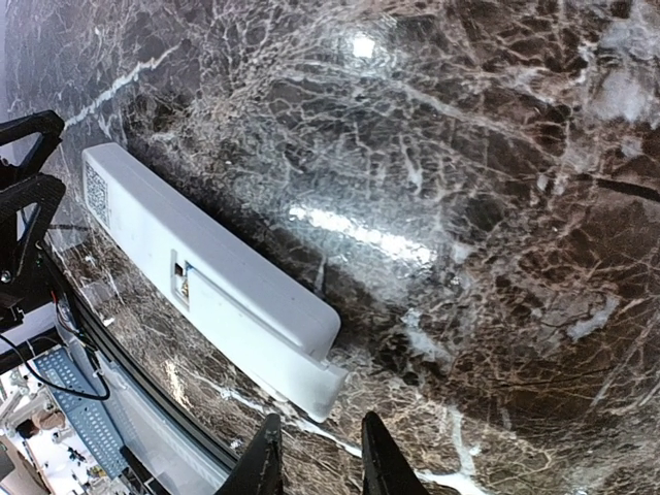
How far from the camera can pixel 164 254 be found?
121 millimetres

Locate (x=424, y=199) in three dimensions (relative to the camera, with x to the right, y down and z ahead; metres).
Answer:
(0.025, -0.012, 0.081)

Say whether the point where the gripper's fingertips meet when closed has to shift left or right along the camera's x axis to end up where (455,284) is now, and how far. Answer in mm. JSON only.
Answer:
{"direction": "right", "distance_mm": 33}

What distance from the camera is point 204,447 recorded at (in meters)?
0.252

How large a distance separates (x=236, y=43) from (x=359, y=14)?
0.043 meters

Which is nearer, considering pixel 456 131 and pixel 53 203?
pixel 456 131

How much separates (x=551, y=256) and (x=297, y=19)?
87 millimetres

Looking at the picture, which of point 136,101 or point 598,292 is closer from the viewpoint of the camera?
point 598,292

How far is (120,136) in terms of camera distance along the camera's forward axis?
6.16 inches

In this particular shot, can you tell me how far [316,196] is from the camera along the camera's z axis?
9.9 cm

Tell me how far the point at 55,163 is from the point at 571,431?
38.0 centimetres

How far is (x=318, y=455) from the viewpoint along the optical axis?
151mm

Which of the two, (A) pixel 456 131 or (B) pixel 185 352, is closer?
(A) pixel 456 131

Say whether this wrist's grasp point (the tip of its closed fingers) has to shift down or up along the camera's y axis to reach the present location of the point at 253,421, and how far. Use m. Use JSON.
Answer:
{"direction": "down", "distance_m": 0.043}

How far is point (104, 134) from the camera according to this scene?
0.549 feet

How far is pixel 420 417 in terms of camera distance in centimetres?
10.6

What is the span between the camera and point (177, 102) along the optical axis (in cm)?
12.0

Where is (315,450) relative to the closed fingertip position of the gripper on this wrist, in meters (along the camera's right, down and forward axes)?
(-0.003, 0.045, 0.057)

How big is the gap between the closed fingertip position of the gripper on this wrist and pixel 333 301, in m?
0.039

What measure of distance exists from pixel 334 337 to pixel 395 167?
0.175 feet

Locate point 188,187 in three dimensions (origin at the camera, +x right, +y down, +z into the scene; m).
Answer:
(-0.053, -0.025, 0.134)

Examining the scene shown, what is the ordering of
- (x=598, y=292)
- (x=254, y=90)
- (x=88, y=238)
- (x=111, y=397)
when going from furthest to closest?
(x=111, y=397) → (x=88, y=238) → (x=254, y=90) → (x=598, y=292)

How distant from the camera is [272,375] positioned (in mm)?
102

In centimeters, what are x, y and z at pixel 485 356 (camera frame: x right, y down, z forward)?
(4.4, 2.9, 8.5)

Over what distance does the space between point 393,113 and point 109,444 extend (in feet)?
2.749

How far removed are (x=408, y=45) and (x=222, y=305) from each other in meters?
0.088

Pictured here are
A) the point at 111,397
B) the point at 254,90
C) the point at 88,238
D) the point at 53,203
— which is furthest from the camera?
the point at 111,397
